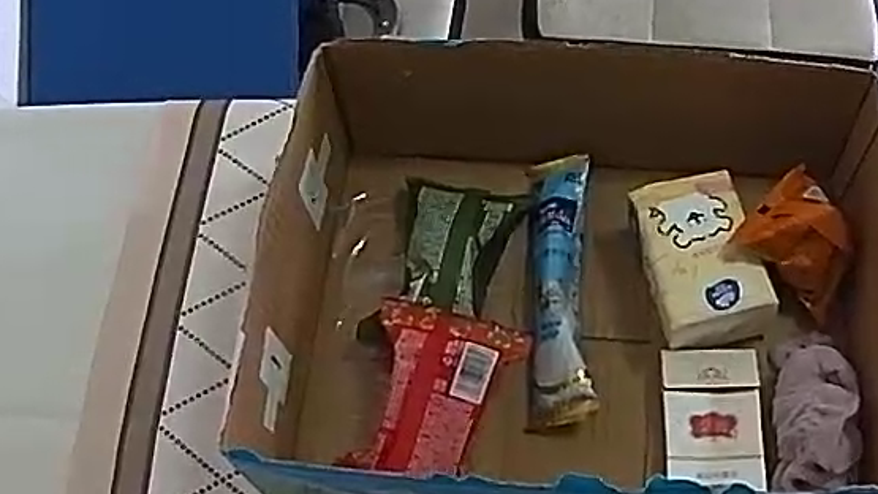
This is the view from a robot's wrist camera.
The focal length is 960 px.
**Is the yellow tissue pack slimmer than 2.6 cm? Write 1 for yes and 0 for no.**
0

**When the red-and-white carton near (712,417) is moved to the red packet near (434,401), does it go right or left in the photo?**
left

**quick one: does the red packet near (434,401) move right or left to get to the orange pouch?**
right

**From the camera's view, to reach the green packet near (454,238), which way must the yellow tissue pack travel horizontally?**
left

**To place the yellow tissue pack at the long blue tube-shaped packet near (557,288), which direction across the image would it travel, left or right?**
left

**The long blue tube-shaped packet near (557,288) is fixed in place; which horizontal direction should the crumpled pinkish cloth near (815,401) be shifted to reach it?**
left

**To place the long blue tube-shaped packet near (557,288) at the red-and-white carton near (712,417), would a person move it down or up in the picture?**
down

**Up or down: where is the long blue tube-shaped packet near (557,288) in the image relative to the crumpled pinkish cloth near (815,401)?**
up

